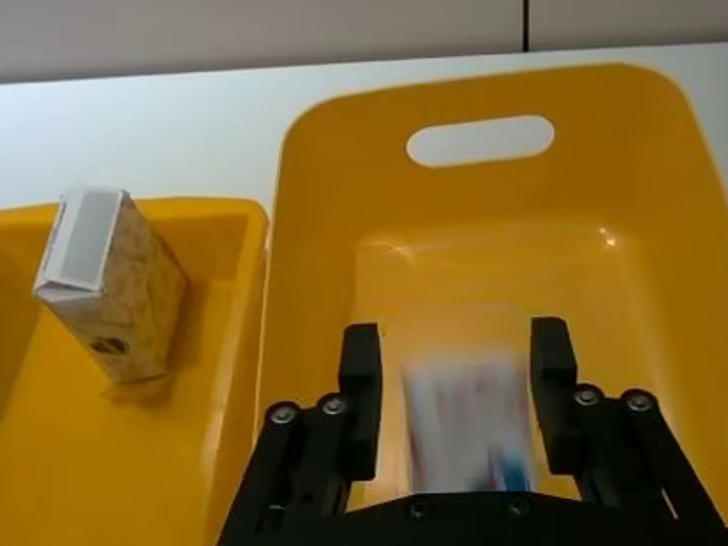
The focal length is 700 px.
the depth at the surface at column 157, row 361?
15.9 inches, roughly.

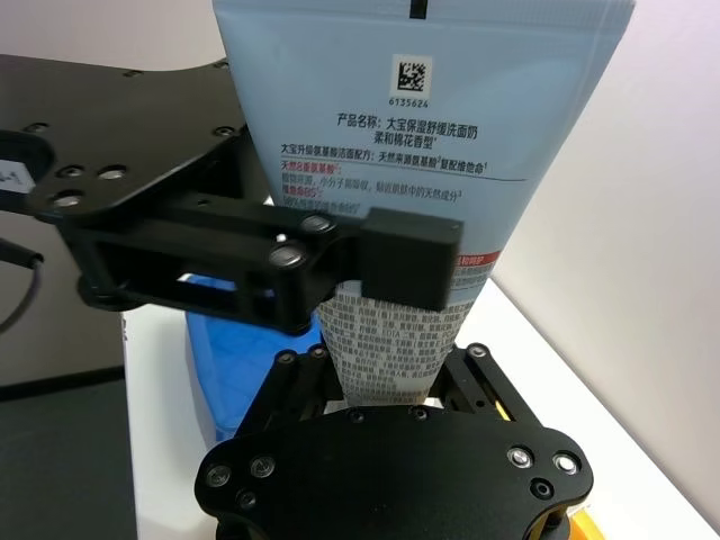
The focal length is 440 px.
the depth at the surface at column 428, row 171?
3.7 inches, roughly.

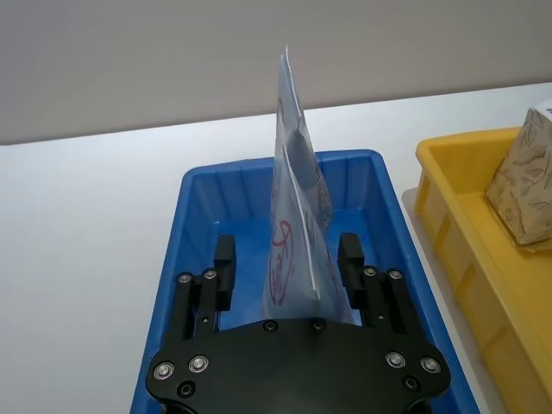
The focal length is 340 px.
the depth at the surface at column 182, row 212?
11.8 inches, roughly.

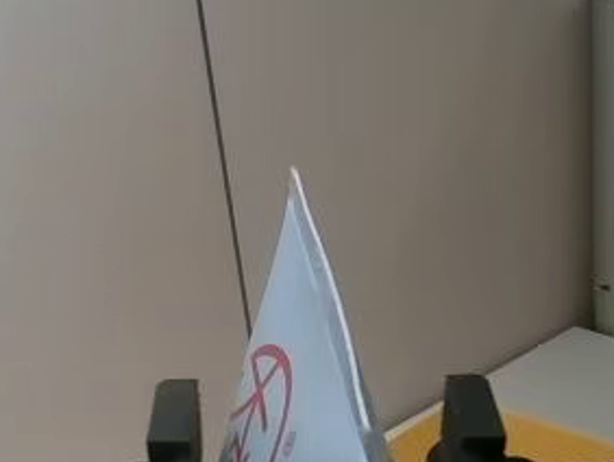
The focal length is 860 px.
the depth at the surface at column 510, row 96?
32.0 inches, roughly.

